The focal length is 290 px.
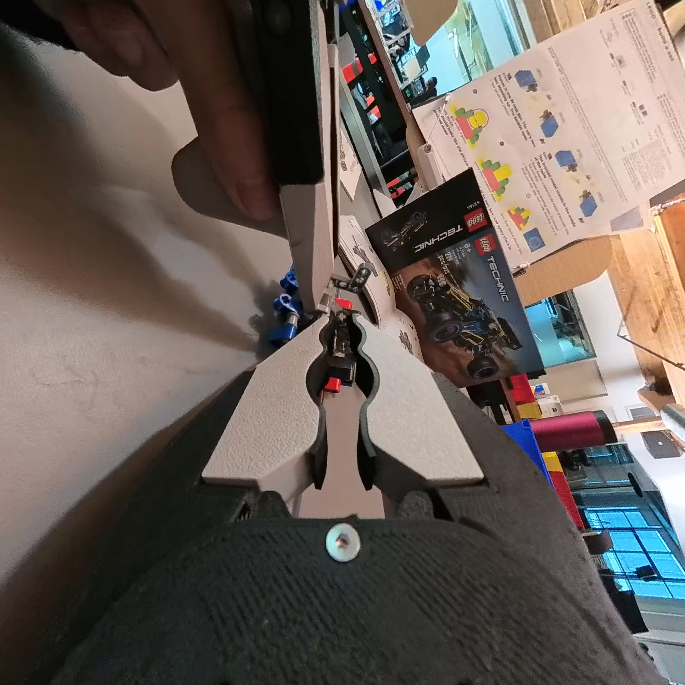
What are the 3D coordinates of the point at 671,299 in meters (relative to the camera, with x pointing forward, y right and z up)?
(4.388, 5.025, 0.656)

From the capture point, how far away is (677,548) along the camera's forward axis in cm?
479.0

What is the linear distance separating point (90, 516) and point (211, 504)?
0.05 metres

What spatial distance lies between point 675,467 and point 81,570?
7823 mm

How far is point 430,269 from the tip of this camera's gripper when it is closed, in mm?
254

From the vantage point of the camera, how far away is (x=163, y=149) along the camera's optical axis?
5.72 inches

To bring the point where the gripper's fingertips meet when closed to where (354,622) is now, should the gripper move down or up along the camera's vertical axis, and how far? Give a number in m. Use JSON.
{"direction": "down", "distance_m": 0.055}

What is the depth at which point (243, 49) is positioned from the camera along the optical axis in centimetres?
7.9

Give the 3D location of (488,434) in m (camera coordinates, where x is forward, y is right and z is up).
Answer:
(0.074, 0.038, -0.024)

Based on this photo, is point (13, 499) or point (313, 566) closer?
point (313, 566)

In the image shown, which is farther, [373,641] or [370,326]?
[370,326]

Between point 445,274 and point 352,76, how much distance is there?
130.32 inches

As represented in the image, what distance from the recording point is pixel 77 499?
0.08 metres

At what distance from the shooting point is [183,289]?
0.13m

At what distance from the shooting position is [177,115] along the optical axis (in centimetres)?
16.0

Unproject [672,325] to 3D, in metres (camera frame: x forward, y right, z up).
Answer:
(4.540, 5.216, 0.268)

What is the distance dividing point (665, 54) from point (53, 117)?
797 mm

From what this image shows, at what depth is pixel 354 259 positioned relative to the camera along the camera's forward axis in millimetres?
301

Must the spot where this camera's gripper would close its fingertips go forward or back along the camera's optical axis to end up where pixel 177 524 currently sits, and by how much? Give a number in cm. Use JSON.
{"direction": "back", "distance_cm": 9.7}

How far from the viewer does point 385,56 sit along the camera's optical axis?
1.51 meters

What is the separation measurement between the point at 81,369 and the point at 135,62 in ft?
0.35

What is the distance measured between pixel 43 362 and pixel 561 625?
130 millimetres

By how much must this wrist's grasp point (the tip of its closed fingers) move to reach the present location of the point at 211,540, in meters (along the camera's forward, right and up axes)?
(-0.103, -0.023, -0.049)

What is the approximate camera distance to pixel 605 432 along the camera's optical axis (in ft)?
1.62

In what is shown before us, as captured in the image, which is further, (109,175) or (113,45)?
(109,175)

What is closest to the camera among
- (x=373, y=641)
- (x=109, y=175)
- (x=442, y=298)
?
(x=373, y=641)

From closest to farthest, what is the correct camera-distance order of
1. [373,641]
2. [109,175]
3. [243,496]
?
[373,641] < [243,496] < [109,175]
